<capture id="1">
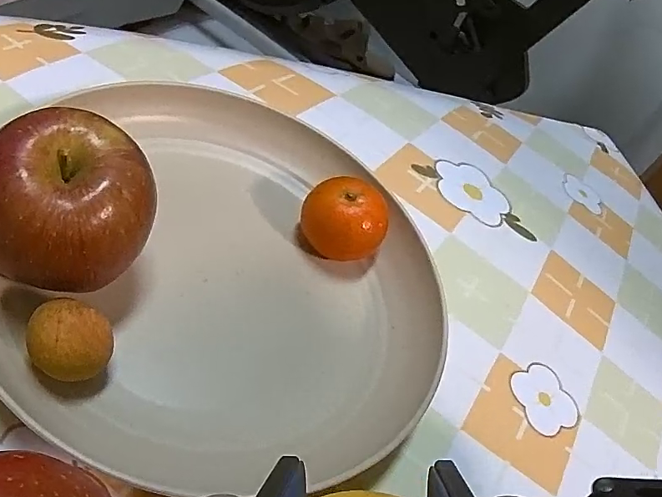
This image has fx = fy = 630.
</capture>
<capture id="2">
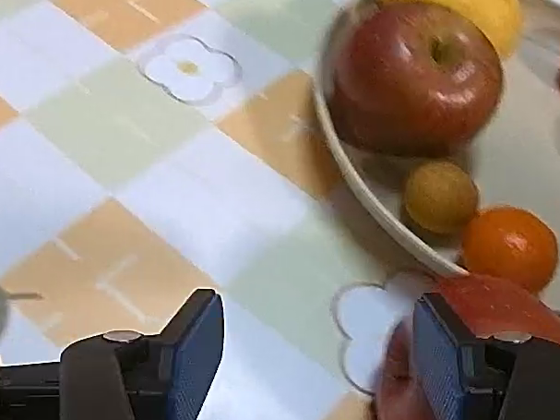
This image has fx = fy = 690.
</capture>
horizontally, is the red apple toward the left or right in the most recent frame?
right
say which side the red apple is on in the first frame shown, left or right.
left
